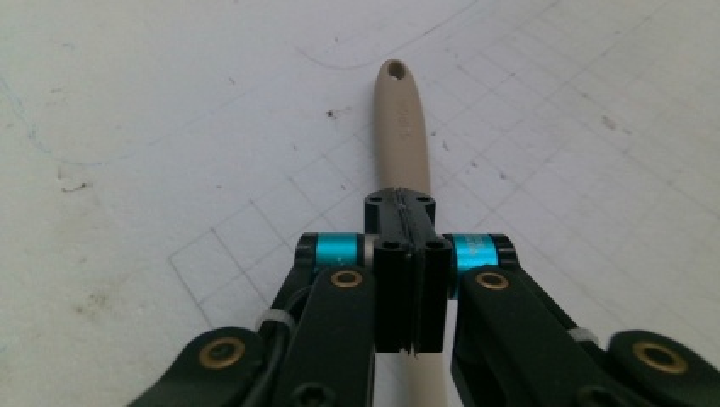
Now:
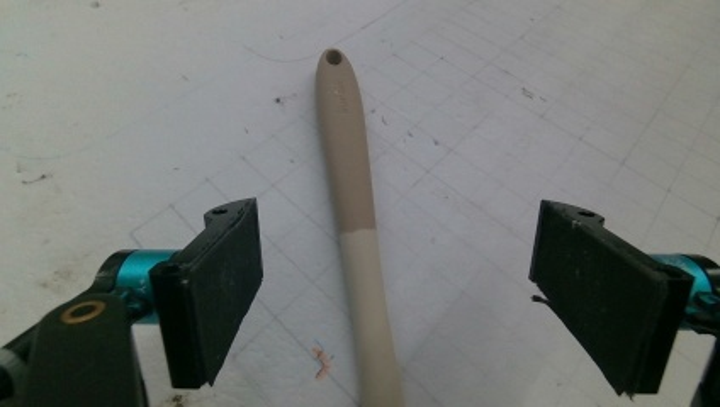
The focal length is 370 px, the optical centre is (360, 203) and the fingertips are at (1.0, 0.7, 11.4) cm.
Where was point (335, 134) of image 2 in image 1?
[393, 161]
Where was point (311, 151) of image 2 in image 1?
[364, 177]
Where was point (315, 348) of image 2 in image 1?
out of view
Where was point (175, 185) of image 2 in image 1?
[217, 206]
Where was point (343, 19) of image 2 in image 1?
[405, 22]
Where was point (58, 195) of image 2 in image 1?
[97, 208]
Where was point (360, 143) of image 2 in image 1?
[420, 173]
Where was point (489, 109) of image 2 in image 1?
[565, 140]
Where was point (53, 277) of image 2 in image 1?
[88, 301]
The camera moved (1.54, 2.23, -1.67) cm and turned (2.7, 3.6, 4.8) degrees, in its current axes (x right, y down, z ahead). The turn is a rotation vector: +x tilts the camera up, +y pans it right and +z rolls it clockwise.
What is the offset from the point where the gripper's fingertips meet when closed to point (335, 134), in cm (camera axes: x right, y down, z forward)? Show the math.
In image 1: (393, 161)
Lens distortion: small
Corrected for the turn = (393, 161) rotated by (-2.7, -3.6, -4.8) degrees = (367, 177)
Parallax in y = 177 - 134 = 43 px
Pixels from centre = 177 - 203 = -26 px
Depth = (focal length * move down - pixels from centre * move ahead) / parallax = (370 * 2.23 - (-26) * (-1.67)) / 43 = (825.1 - 43.42) / 43 = 781.68 / 43 = 18.2 cm
Right of the camera = (x - centre x) * depth / focal length = (335 - 360) * 18.2 / 370 = -1.2 cm
Down from the camera = (y - centre y) * depth / focal length = (134 - 203) * 18.2 / 370 = -3.4 cm
Offset = (right, down, depth) - fingertips = (-1.2, -3.4, 18.2) - (1.0, 0.7, 11.4) = (-2.2, -4.1, 6.8) cm
Would the fingertips close on that exact spot? no
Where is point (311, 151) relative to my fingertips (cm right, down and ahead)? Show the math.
In image 1: (364, 177)
Lens distortion: small
Corrected for the turn = (364, 177) rotated by (-2.7, -3.6, -4.8) degrees = (339, 195)
Parallax in y = 195 - 151 = 44 px
Pixels from centre = 195 - 203 = -8 px
Depth = (focal length * move down - pixels from centre * move ahead) / parallax = (370 * 2.23 - (-8) * (-1.67)) / 44 = (825.1 - 13.36) / 44 = 811.74 / 44 = 18.4 cm
Right of the camera = (x - centre x) * depth / focal length = (311 - 360) * 18.4 / 370 = -2.4 cm
Down from the camera = (y - centre y) * depth / focal length = (151 - 203) * 18.4 / 370 = -2.6 cm
Offset = (right, down, depth) - fingertips = (-2.4, -2.6, 18.4) - (1.0, 0.7, 11.4) = (-3.4, -3.3, 7.0) cm
Would the fingertips close on that exact spot? no
